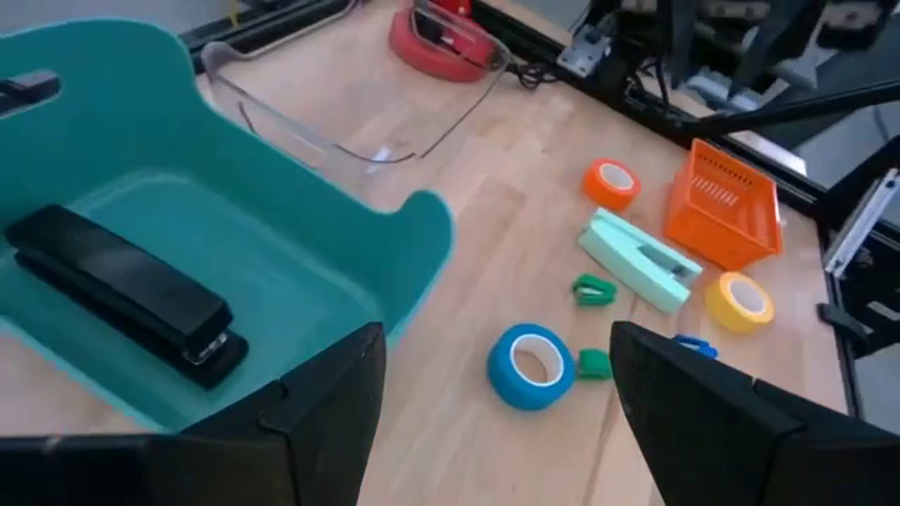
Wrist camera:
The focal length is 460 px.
Of the black stapler at pixel (161, 308) and the orange tape at pixel (611, 183), which has the smaller depth? Answer in a sentence. Between the black stapler at pixel (161, 308) and the orange tape at pixel (611, 183), the lens is nearest to the black stapler.
The black stapler at pixel (161, 308) — real length? Answer in a sentence. The physical length of the black stapler at pixel (161, 308) comes to roughly 14.9 cm.
I'm curious how wide the orange tape at pixel (611, 183) is. Answer in a sentence. Side to side, the width of the orange tape at pixel (611, 183) is about 5.8 cm.
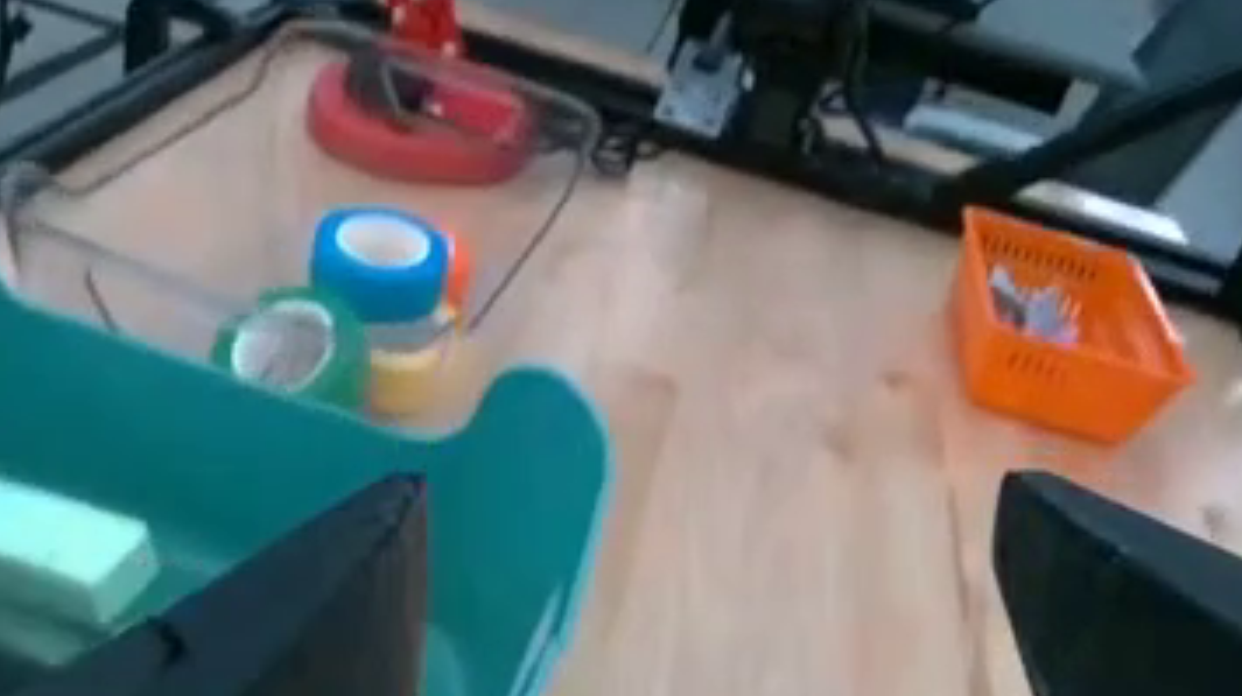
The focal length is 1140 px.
I'm curious how wide the blue tape roll at pixel (379, 250) is. Answer in a sentence. Side to side, the width of the blue tape roll at pixel (379, 250) is about 5.8 cm.
